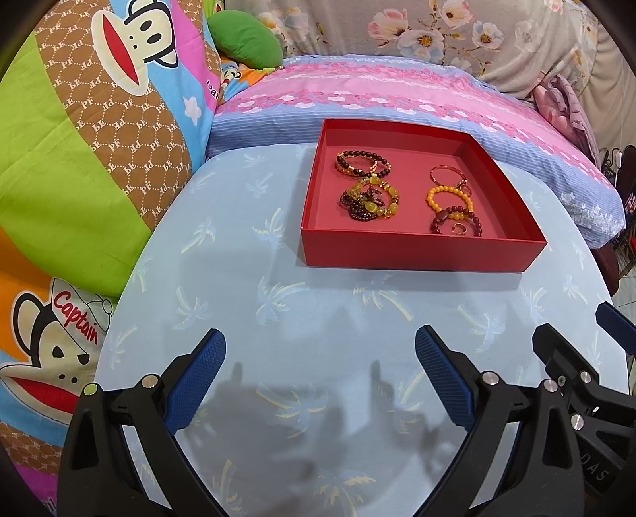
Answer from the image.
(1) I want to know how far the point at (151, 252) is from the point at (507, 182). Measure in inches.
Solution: 17.5
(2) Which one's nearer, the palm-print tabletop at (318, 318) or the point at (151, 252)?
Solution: palm-print tabletop at (318, 318)
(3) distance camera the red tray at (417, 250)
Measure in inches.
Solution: 7.5
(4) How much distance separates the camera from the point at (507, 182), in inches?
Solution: 8.9
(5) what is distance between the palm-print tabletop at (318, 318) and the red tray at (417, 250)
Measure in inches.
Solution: 3.9
